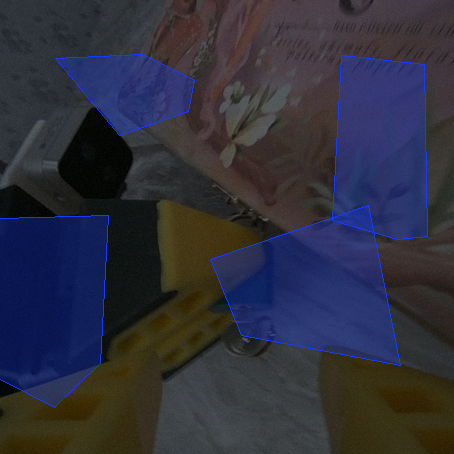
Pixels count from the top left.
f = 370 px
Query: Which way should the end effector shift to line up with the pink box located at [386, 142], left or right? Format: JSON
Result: {"estimate": "right"}
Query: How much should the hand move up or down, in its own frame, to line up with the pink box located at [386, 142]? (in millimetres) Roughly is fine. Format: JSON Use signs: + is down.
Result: {"down_mm": -52}
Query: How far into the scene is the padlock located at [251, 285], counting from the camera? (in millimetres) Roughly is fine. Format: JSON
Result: {"estimate_mm": 130}
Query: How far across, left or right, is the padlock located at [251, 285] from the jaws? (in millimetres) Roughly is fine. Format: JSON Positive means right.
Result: {"right_mm": 4}
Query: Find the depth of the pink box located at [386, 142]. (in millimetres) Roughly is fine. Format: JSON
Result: {"estimate_mm": 90}
